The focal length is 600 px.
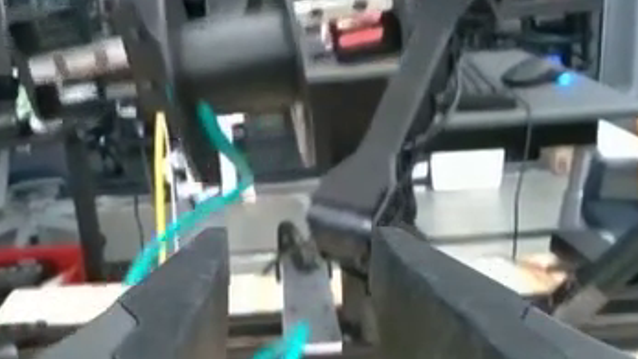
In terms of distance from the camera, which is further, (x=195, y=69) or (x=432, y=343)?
(x=195, y=69)

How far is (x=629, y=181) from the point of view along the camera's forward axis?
5.067 feet

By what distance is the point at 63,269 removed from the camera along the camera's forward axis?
2.282 meters

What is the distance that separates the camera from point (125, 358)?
5.9cm

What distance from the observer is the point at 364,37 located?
0.991ft

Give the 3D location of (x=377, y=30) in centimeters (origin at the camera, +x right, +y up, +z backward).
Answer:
(2.8, 7.5, -30.2)

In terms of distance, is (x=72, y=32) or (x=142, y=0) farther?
(x=72, y=32)

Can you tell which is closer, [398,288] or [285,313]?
[398,288]

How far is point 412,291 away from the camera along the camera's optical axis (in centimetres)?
8.5

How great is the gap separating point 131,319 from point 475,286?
44 mm

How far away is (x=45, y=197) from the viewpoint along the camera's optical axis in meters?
2.701

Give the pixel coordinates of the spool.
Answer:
(225, 54)

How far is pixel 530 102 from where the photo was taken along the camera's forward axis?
0.937 m

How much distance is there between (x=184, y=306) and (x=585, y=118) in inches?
35.65

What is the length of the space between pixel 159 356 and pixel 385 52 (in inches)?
10.80

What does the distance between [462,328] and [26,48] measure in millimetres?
254

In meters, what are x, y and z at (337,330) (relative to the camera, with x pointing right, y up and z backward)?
(0.014, -0.135, -0.549)

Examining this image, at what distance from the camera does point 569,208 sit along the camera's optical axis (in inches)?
57.82
